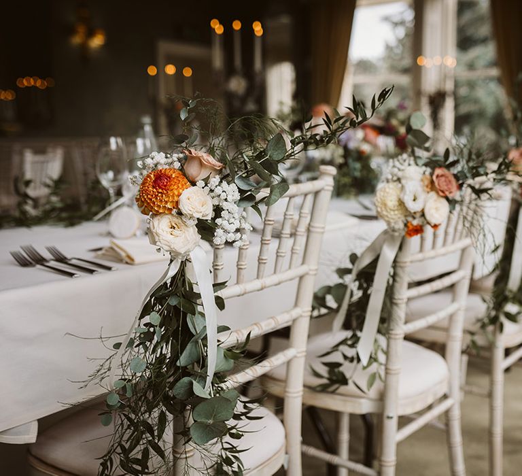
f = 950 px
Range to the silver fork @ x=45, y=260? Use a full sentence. In this image, the depth of the silver fork @ x=45, y=260 is roughly 1.63 meters.
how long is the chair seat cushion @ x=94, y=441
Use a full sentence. End to end, the chair seat cushion @ x=94, y=441 spans about 0.42 meters.
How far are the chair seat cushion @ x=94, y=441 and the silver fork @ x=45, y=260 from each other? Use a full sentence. A straight line from the chair seat cushion @ x=94, y=441 to the silver fork @ x=45, y=260 would be 0.32 meters long.
